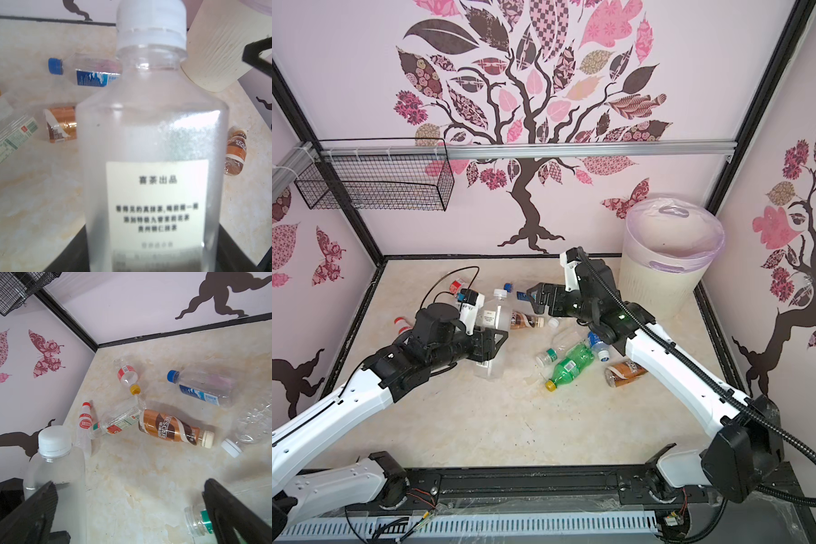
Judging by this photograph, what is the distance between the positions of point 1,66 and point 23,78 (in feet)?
0.148

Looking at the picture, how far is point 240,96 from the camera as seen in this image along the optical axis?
0.550 metres

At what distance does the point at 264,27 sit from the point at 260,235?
0.457 m

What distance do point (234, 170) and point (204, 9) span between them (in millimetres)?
401

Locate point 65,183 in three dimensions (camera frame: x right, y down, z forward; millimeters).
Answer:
(-123, 78, 286)

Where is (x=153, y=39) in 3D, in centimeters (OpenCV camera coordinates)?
(0.6, -3.1, 5.1)

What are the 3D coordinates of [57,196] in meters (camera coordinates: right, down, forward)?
(-0.131, 0.096, 0.276)

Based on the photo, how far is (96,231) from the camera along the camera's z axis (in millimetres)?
55

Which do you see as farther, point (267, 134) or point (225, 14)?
point (267, 134)

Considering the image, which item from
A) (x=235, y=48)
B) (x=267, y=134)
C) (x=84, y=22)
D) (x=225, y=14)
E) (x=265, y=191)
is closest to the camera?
(x=225, y=14)

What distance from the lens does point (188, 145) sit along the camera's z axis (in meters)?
0.043

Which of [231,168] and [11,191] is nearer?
[11,191]

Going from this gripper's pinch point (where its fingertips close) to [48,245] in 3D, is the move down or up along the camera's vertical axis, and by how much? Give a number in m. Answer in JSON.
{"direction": "down", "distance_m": 0.108}

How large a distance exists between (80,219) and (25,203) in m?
0.088

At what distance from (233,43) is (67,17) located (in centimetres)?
46.7

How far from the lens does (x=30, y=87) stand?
0.331m

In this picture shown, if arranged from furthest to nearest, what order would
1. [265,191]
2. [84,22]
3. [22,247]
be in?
[84,22]
[265,191]
[22,247]

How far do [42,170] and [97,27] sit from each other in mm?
397

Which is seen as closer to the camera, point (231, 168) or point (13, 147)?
point (13, 147)

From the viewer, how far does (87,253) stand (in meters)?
0.069

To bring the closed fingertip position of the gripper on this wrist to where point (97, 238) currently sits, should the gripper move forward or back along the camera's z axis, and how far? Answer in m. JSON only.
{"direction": "back", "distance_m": 0.041}

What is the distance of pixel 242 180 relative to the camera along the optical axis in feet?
1.320

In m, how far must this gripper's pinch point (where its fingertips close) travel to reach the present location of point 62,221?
0.228

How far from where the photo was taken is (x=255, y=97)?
610 millimetres

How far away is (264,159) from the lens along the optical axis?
1.505 feet

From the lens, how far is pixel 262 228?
1.192 ft

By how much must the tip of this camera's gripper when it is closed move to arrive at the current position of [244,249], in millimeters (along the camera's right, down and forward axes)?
(237, 193, 234)
